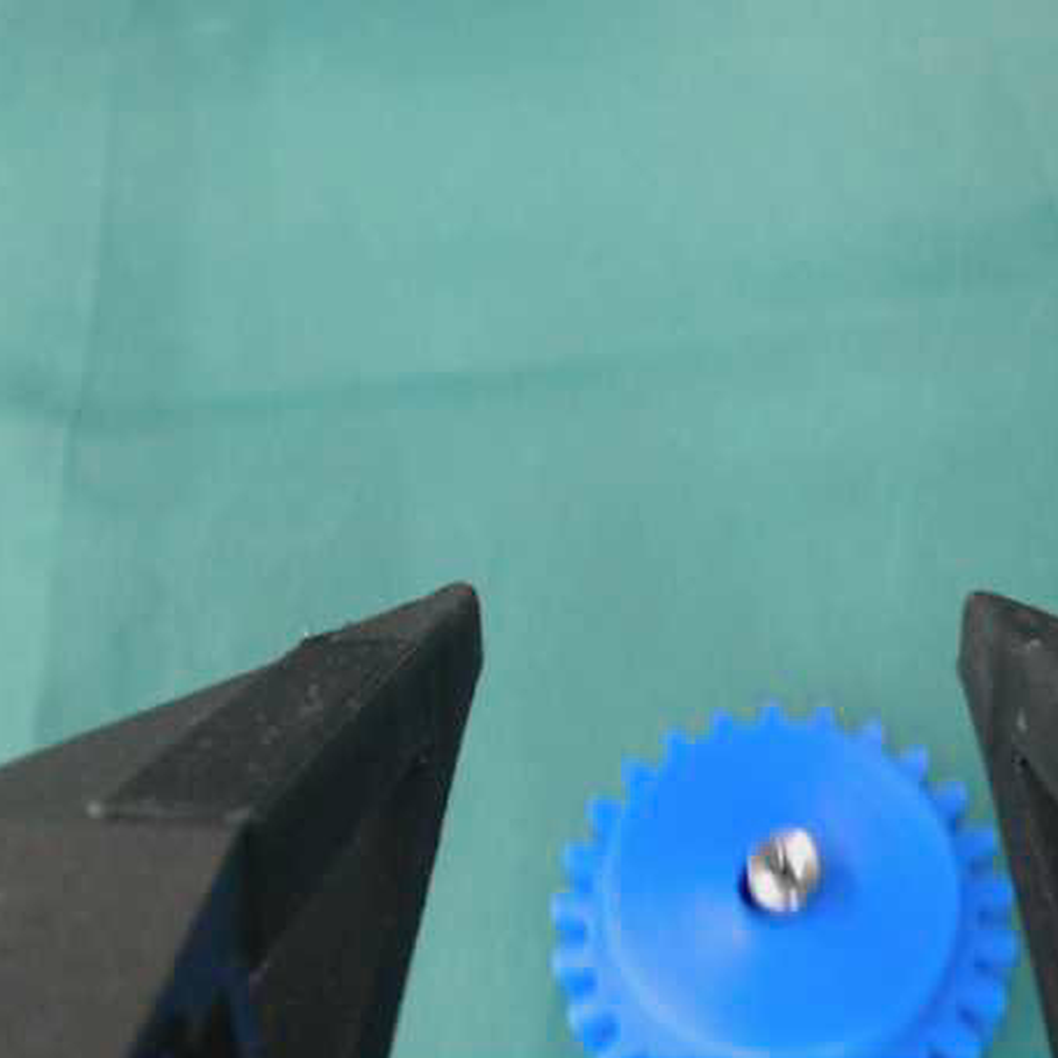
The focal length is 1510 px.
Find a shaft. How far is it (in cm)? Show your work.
Position in the image: (780, 873)
Edges: (781, 831), (781, 914)
Span in the image = 914 − 831 = 83 px
Actual span ≈ 1.3 cm
Depth = focal length × actual span ÷ span in the image = 1510 × 1.3 ÷ 83 = 23.7 cm
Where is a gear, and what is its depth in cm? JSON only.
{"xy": [784, 933], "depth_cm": 24.1}
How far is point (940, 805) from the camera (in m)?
0.264
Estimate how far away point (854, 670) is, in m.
0.315
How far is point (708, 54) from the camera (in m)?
0.414
